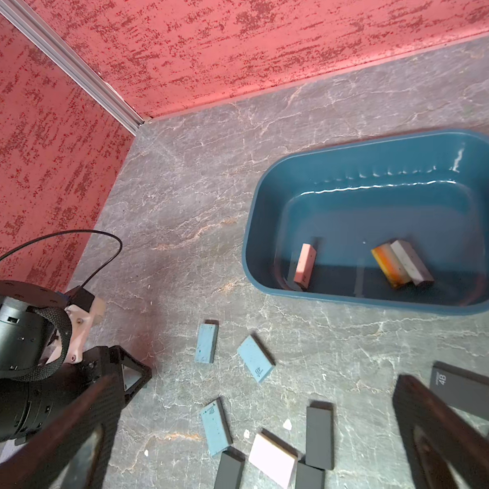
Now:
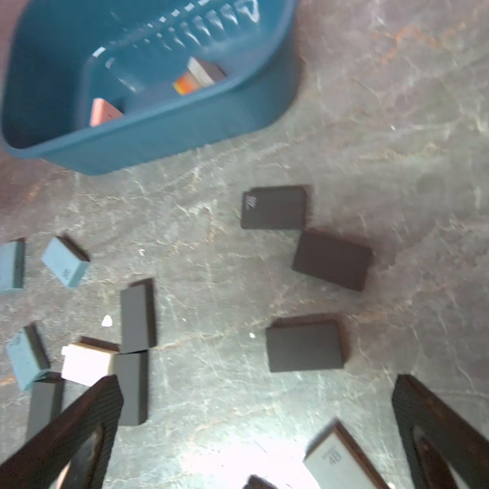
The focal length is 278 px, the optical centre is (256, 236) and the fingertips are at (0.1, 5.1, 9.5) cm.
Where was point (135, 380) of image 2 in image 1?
out of view
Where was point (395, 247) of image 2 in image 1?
out of view
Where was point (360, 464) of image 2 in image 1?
out of view
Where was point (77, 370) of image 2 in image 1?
[262, 461]
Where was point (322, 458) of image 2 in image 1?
out of view
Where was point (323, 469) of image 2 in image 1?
out of view
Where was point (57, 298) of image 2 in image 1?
[243, 385]
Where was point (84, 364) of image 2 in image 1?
[271, 459]
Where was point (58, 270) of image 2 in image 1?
[252, 365]
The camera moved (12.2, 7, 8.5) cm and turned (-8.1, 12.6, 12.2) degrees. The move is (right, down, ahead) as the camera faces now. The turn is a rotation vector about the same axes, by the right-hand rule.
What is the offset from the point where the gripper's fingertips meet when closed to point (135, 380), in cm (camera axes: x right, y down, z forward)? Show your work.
Same point in image 1: out of view, so can't triangulate
Estimated depth ≈ 19.8 cm
Right of the camera ≈ -8.6 cm
Down from the camera ≈ 9.6 cm
Offset = (right, down, depth) - fingertips = (-8.6, 9.6, 19.8) - (0.1, 5.1, 9.5) = (-8.7, 4.5, 10.3) cm
Between the fingers? no
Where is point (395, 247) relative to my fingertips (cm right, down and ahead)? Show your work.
Same point in image 1: out of view, so can't triangulate
Estimated depth ≈ 16.9 cm
Right of the camera = (x - centre x) * depth / focal length = (395 - 256) * 16.9 / 278 = 8.4 cm
Down from the camera = (y - centre y) * depth / focal length = (247 - 236) * 16.9 / 278 = 0.7 cm
Offset = (right, down, depth) - fingertips = (8.4, 0.7, 16.9) - (0.1, 5.1, 9.5) = (8.3, -4.4, 7.4) cm
Between the fingers? no
